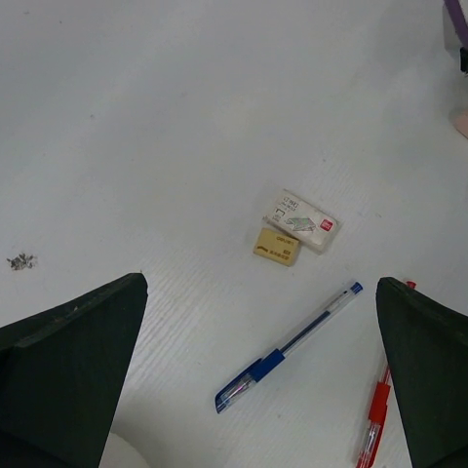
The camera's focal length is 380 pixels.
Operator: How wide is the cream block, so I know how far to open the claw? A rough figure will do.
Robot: Best guess: 1 inch.
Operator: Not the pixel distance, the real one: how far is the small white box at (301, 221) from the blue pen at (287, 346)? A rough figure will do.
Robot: The distance is about 4 inches.
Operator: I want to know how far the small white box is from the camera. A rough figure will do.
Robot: Maybe 12 inches.
